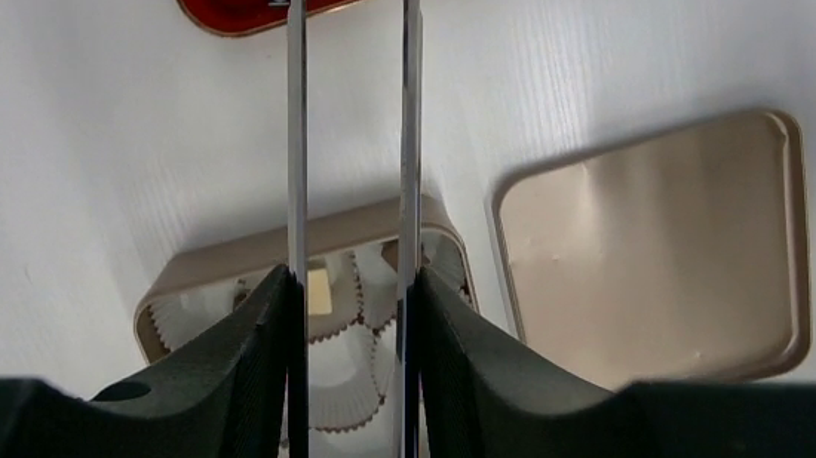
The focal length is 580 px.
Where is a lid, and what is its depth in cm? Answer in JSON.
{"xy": [656, 251], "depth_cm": 37.2}
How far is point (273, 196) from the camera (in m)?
0.353
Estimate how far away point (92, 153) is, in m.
0.340
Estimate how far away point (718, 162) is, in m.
0.355
